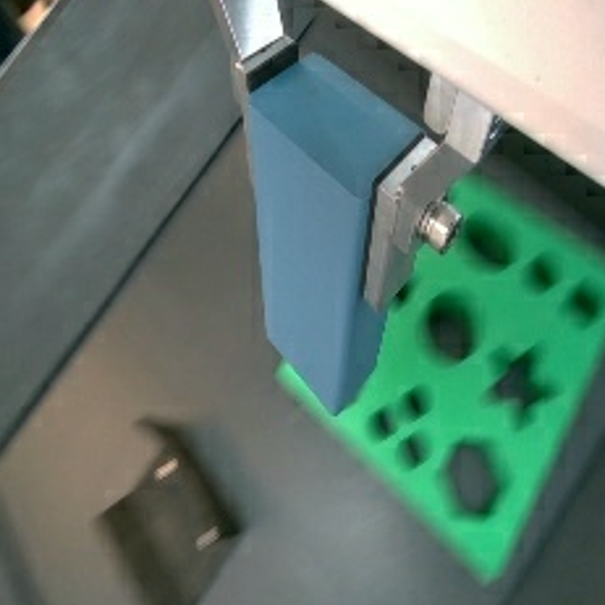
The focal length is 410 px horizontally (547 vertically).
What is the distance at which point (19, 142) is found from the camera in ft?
1.568

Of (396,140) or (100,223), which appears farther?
(100,223)

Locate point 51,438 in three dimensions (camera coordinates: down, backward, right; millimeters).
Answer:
(129, -514, -317)

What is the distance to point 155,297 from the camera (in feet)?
1.717

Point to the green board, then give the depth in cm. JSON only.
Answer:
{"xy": [577, 360], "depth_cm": 34.6}

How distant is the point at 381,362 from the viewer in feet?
1.270

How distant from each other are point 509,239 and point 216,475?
357 mm

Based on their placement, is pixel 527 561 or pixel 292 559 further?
pixel 292 559

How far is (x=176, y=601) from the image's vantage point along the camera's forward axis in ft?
1.363

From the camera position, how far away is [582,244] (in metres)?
0.412

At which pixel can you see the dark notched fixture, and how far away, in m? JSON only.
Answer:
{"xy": [166, 517], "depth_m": 0.448}

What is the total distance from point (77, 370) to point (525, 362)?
1.699 feet

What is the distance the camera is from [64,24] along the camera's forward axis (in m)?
0.473

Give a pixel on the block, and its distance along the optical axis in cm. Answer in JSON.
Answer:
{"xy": [312, 255], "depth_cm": 14.4}

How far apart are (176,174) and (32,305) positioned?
21.6 centimetres

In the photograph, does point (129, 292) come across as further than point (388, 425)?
Yes

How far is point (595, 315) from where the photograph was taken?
1.185 ft

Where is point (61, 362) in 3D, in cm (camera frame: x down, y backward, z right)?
(5.9, -53.2, -31.4)

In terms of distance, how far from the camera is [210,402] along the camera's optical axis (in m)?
0.474

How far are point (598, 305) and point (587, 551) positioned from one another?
0.158 meters
